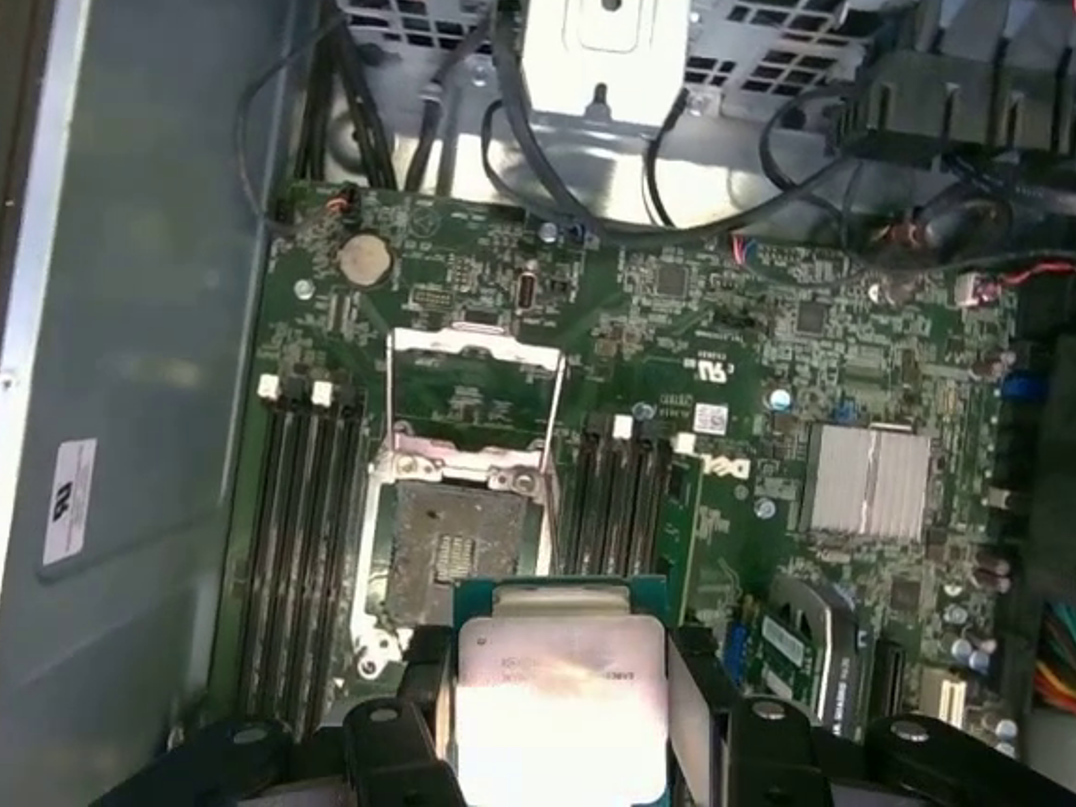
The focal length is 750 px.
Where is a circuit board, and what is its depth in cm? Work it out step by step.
Position in the image: (728, 431)
Opposite edges: (239, 455), (982, 503)
Span in the image = sqrt((982 - 239)**2 + (503 - 455)**2) = 745 px
Actual span ~ 29.9 cm
Depth = focal length * actual span / span in the image = 750 * 29.9 / 745 = 30.1 cm
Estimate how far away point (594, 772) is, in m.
0.148
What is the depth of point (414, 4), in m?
0.273
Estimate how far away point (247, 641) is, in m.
0.290
